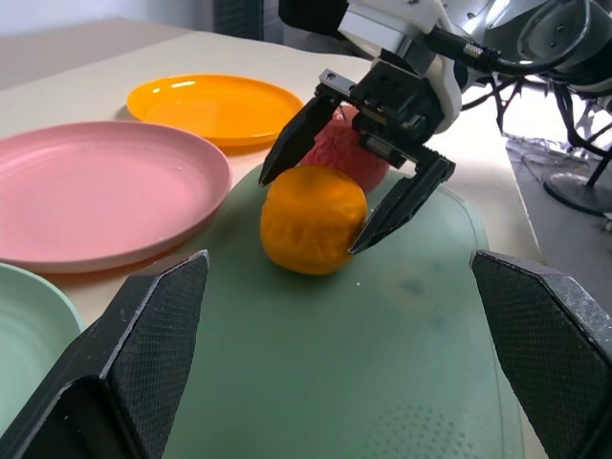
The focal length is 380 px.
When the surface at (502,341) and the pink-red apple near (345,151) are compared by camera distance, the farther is the pink-red apple near (345,151).
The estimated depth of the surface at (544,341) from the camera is 2.8 in.
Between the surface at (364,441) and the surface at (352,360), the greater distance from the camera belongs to the surface at (352,360).
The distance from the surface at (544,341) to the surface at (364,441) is 4.7 in.
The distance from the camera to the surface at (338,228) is 8.4 in.
